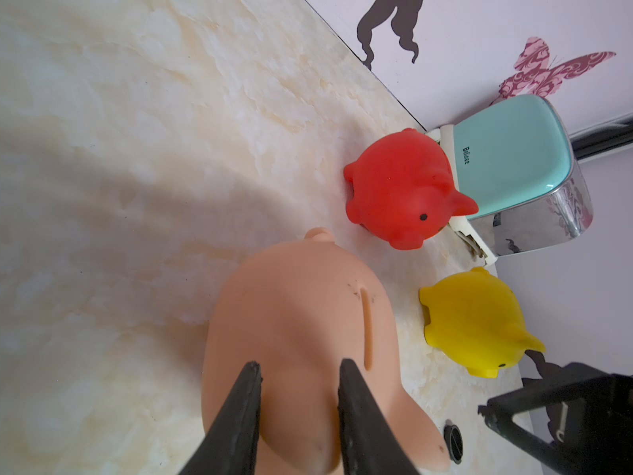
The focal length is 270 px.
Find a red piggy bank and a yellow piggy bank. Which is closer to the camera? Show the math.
Red piggy bank: pixel (407, 200), depth: about 24.9 cm
Yellow piggy bank: pixel (475, 322), depth: about 30.9 cm
Comparison: 24.9 < 30.9
Answer: red piggy bank
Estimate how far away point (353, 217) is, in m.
0.304
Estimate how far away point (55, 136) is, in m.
0.145
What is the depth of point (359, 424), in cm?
6.7
